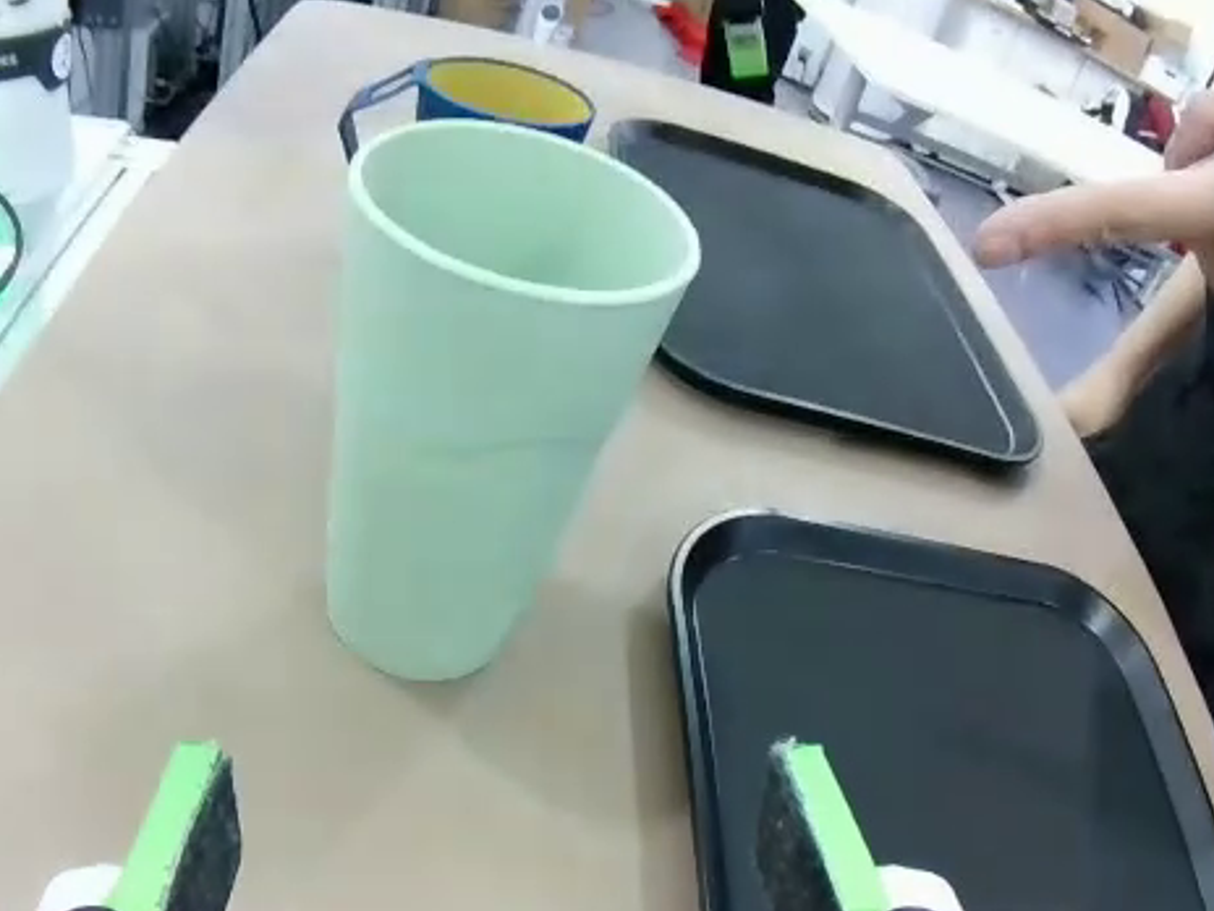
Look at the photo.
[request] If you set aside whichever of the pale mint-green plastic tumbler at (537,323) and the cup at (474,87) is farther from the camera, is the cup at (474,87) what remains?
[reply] no
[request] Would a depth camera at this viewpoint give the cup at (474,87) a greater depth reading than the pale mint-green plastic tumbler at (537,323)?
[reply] yes
